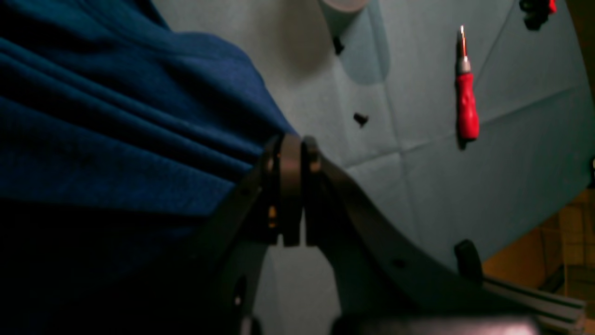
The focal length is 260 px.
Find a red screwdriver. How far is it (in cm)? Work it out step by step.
Location: (467, 105)
Edges: (465, 37), (468, 140)
Span in the image = √((468 - 465)² + (140 - 37)²) = 103 px
True span ≈ 13.4 cm
Distance = focal length × true span / span in the image = 260 × 13.4 / 103 = 33.8 cm
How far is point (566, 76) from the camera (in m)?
0.437
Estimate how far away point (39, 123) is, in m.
0.141
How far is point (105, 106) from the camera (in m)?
0.152
